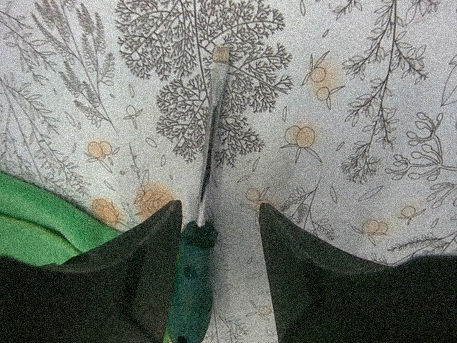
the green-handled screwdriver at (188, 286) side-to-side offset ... 19 mm left
